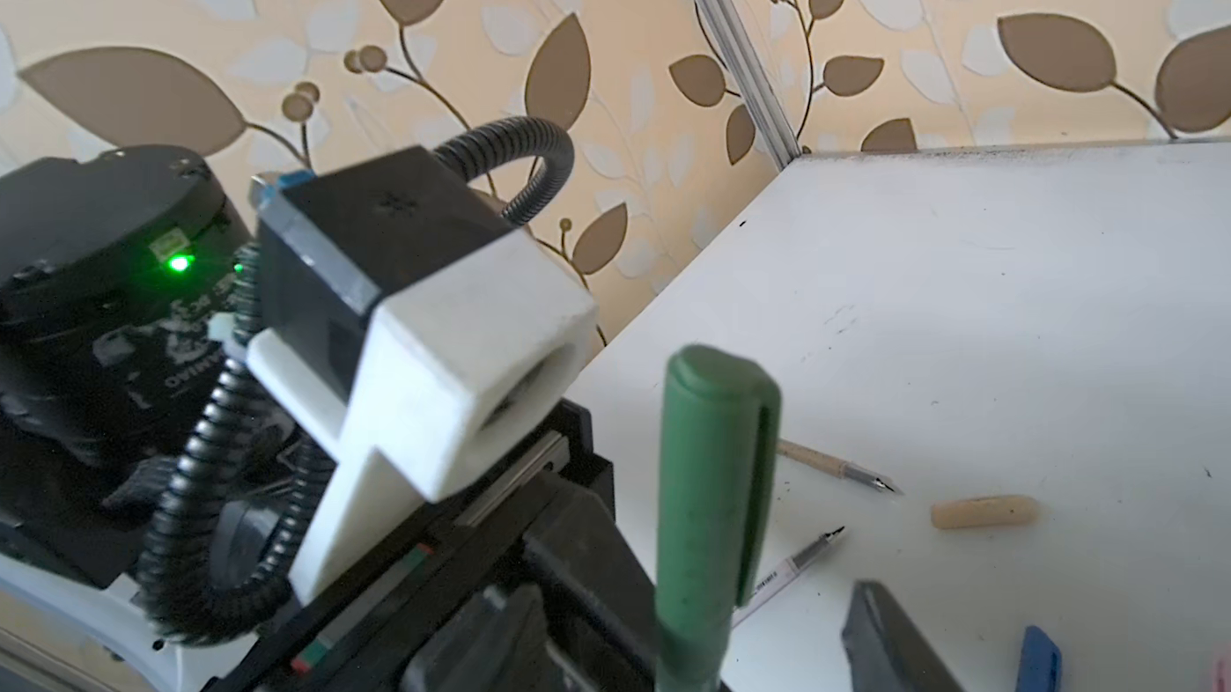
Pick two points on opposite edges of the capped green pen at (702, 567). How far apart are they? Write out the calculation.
Actual size ~ 1.5 cm
Endpoints: (657, 563), (755, 572)
Size in pixels = sqrt((755 - 657)**2 + (572 - 563)**2) = 98 px
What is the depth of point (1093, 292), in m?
0.439
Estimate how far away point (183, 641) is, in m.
0.115
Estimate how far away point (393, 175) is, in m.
0.100
